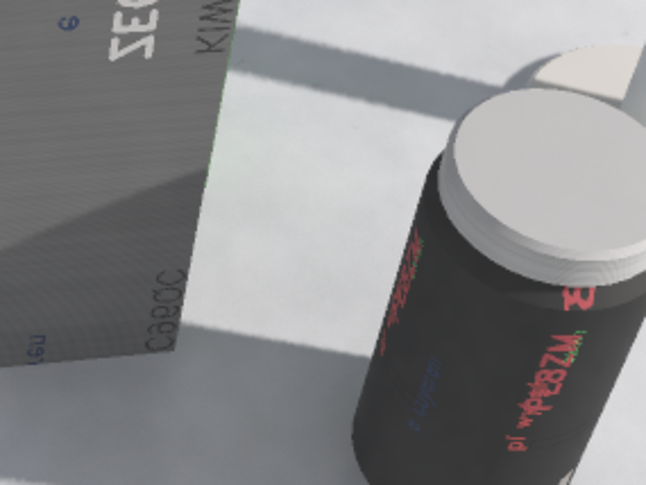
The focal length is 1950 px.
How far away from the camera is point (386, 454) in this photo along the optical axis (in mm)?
640

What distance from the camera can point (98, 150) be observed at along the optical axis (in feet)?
1.964

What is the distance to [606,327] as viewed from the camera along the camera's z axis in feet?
1.885

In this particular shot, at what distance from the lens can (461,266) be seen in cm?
56.7

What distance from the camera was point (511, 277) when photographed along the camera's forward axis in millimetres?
563

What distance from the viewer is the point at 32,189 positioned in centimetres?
60.4
